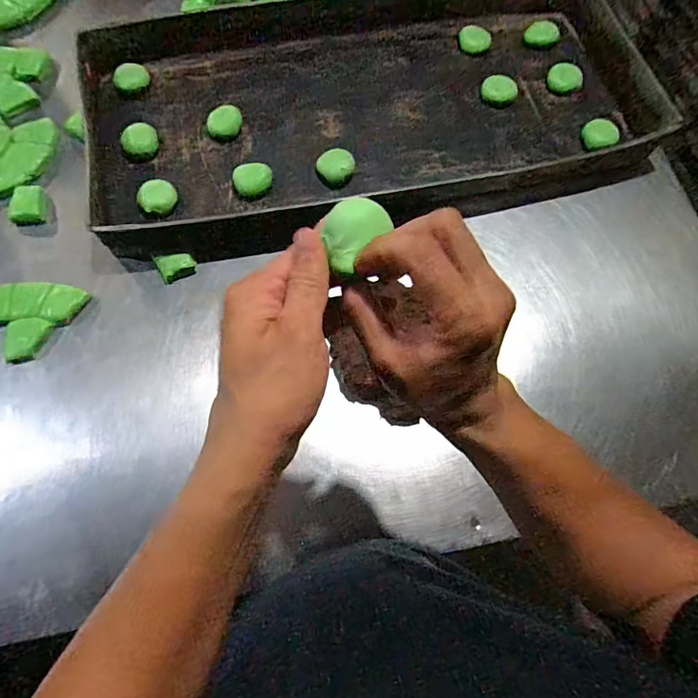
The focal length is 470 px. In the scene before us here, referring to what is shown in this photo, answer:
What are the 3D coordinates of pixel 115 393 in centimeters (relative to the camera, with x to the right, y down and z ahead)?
(-28.3, 5.3, 56.4)

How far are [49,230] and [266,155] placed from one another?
318 millimetres

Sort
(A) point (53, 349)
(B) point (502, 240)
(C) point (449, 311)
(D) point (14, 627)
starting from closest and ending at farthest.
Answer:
(C) point (449, 311) < (D) point (14, 627) < (A) point (53, 349) < (B) point (502, 240)

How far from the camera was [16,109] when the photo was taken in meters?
0.704

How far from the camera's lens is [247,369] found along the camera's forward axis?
224 mm

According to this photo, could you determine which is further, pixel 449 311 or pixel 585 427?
pixel 585 427

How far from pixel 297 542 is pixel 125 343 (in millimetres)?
324

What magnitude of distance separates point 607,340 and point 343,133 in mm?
475

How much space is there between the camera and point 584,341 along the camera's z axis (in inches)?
23.63

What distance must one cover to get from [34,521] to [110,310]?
0.848 ft

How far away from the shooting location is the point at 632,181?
70.3 cm

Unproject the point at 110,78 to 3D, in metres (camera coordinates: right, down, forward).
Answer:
(-0.359, -0.406, 0.702)

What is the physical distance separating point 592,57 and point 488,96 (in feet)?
0.587

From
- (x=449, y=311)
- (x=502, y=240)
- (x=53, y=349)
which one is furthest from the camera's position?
(x=502, y=240)

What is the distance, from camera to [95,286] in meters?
0.613

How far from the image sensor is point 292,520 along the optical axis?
0.515 m

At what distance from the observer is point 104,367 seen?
0.577 meters

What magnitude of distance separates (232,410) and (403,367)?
9.3 centimetres

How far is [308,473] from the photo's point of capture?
1.760ft

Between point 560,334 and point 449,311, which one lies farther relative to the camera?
point 560,334

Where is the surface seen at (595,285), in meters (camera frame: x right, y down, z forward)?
(0.338, -0.087, 0.639)

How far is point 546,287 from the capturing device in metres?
0.624

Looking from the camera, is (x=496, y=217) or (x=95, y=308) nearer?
(x=95, y=308)
